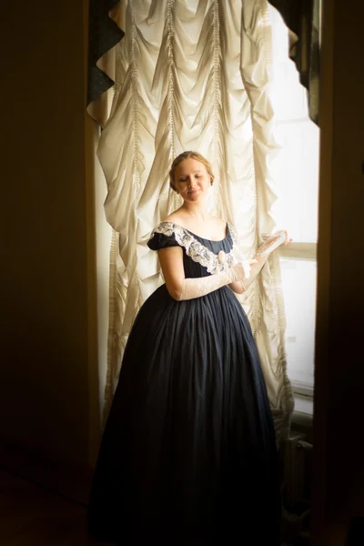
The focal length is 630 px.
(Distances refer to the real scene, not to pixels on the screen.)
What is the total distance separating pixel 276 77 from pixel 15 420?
1909 mm

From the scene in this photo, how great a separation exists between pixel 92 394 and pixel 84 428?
166 millimetres

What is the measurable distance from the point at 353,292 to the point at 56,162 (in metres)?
1.39

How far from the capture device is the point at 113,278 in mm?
2385

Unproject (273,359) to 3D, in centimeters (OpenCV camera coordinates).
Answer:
(30, 28, 204)

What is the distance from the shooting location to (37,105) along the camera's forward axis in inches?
103

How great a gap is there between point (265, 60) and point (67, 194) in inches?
39.7

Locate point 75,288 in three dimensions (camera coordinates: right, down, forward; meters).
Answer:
(-0.43, 0.06, 2.55)

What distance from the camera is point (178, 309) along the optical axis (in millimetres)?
1942

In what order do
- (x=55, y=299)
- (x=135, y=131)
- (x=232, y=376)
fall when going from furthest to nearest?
(x=55, y=299) → (x=135, y=131) → (x=232, y=376)

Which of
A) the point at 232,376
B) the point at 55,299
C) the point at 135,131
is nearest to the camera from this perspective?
the point at 232,376

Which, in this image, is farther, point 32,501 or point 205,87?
point 32,501

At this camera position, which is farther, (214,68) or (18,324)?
(18,324)

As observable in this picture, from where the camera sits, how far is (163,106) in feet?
6.95

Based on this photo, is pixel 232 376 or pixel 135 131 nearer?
pixel 232 376

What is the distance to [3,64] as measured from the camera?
2.76m

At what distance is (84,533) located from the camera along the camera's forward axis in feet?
7.54

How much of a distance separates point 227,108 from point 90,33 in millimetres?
660

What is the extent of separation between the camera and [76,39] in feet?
7.91

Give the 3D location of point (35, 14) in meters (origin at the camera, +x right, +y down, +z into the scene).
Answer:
(-0.61, -1.07, 2.59)

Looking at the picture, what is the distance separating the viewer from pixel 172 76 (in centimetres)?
210

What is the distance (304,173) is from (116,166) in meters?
0.68

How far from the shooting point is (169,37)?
6.88ft
